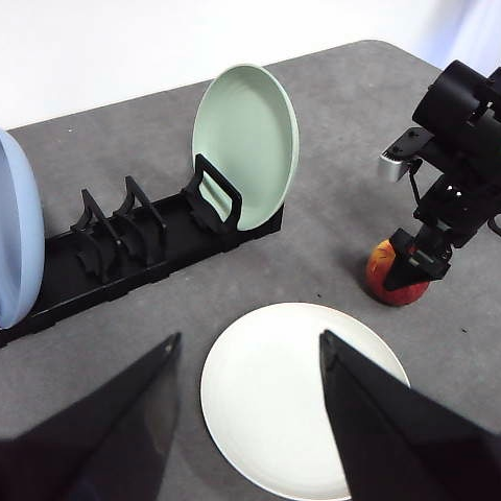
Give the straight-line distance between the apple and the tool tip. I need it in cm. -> 43.8
